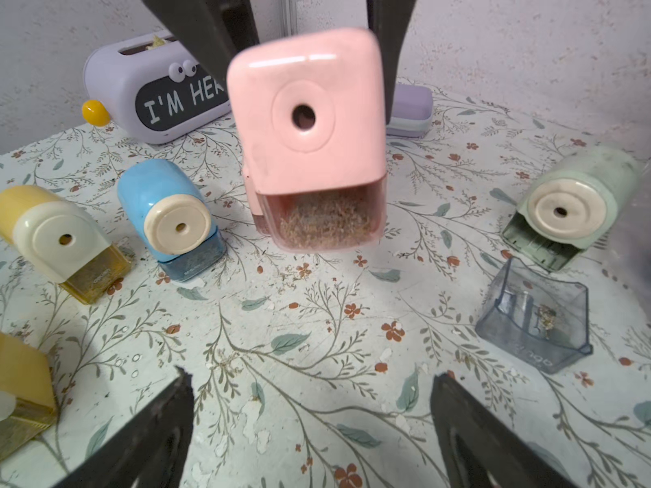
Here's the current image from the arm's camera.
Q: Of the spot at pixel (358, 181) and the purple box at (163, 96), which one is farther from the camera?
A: The purple box at (163, 96) is the more distant one.
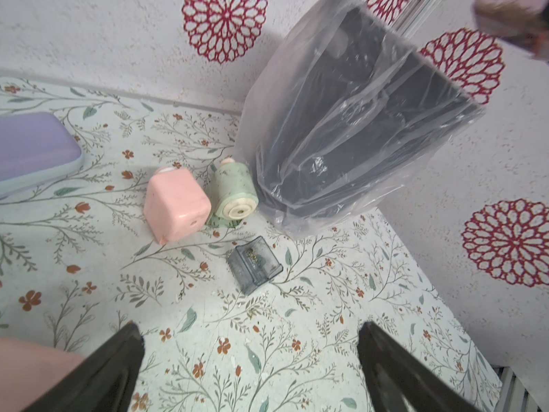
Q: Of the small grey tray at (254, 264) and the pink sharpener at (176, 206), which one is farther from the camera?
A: The small grey tray is the more distant one.
